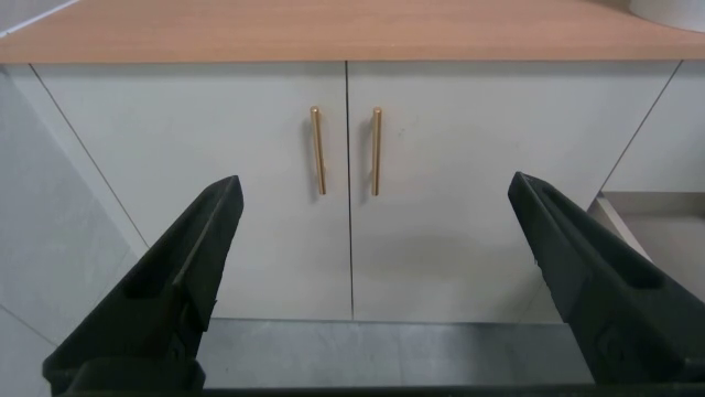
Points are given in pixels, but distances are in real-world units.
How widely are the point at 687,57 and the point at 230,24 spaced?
58.3 centimetres

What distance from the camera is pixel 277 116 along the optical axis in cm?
50.6

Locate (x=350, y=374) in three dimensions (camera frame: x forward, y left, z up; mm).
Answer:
(951, 8, -454)

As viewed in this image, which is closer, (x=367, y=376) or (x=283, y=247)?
(x=283, y=247)

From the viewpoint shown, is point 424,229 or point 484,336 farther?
point 484,336

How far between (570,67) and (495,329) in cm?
79.0

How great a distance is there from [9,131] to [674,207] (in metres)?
1.208

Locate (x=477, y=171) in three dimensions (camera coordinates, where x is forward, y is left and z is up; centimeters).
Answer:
(57.1, -19.7, 5.1)

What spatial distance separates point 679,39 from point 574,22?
123 mm

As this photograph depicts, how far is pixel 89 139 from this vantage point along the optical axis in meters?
0.540

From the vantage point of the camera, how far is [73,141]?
545 millimetres

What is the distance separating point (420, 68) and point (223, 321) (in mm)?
920

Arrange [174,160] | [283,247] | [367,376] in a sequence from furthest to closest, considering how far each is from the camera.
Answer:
[367,376] > [283,247] > [174,160]

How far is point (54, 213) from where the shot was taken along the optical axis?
54.8 cm

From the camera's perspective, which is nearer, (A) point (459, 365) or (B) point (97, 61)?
(B) point (97, 61)

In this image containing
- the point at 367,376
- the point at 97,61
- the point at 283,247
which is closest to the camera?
the point at 97,61

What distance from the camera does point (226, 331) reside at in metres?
1.033

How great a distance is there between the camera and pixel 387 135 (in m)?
0.526

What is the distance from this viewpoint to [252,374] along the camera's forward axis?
3.118ft

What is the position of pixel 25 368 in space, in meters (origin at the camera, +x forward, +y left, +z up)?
(0.510, 0.475, -0.239)

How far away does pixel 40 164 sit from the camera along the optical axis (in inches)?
20.54

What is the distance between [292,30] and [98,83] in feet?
0.886

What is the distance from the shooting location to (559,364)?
0.946 meters
